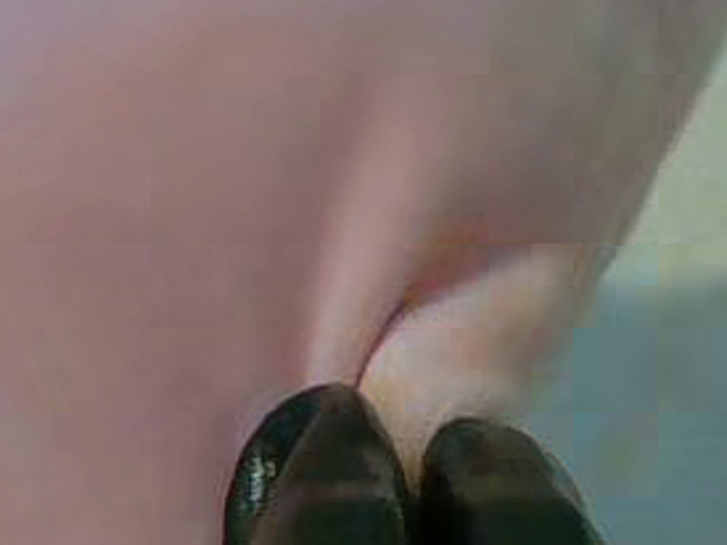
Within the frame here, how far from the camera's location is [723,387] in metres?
0.37

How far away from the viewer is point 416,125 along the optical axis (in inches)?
4.99

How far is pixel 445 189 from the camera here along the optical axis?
0.407ft

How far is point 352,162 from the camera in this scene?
122mm

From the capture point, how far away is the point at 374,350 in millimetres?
103
